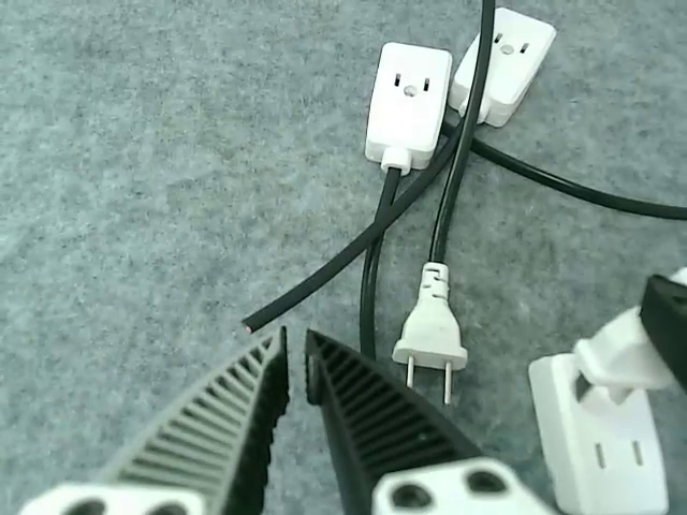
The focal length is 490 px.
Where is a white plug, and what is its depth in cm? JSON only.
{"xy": [413, 74], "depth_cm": 17.0}
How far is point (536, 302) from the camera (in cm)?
16.1
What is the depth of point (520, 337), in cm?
15.8
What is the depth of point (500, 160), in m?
0.172
